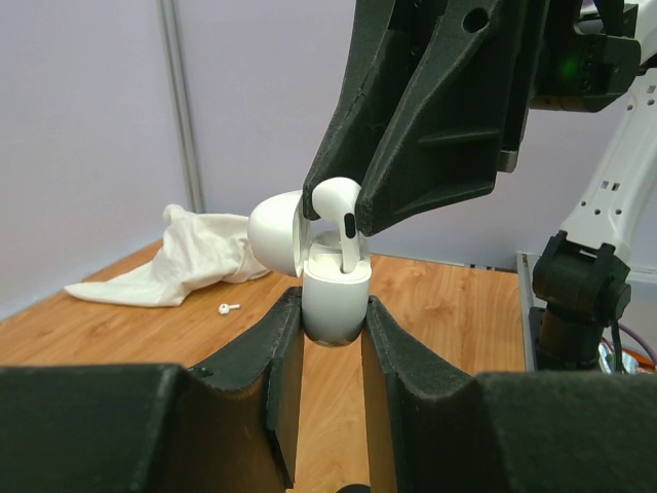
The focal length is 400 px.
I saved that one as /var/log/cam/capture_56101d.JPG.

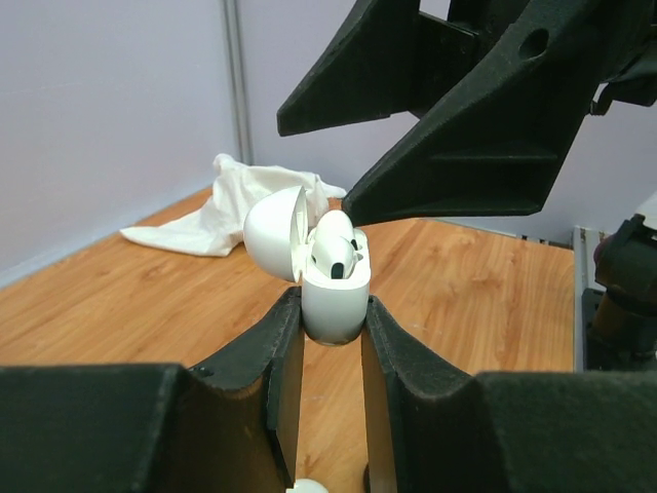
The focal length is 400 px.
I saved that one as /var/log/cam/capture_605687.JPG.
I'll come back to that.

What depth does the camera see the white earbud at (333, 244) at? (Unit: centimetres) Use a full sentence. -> From the look of it, the white earbud at (333, 244) is 11.8 cm from the camera.
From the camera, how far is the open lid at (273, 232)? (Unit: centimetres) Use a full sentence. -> The camera sees the open lid at (273, 232) at a depth of 11.6 cm.
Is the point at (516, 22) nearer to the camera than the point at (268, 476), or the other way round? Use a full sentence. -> Checking the point at (268, 476) against the point at (516, 22), the one with less depth is the point at (268, 476).
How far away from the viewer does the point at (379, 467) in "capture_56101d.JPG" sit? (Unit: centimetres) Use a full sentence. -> The point at (379, 467) in "capture_56101d.JPG" lies at roughly 8.0 cm from the camera.
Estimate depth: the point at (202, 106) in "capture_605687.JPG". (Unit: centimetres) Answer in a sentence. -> The distance from the camera to the point at (202, 106) in "capture_605687.JPG" comes out to 83.3 cm.
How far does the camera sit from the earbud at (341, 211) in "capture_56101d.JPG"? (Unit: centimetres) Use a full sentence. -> The earbud at (341, 211) in "capture_56101d.JPG" appears at a camera distance of 12.1 cm.
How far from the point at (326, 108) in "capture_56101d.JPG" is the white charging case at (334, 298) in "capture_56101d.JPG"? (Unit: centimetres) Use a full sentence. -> The straight-line distance between the white charging case at (334, 298) in "capture_56101d.JPG" and the point at (326, 108) in "capture_56101d.JPG" is 73.8 cm.
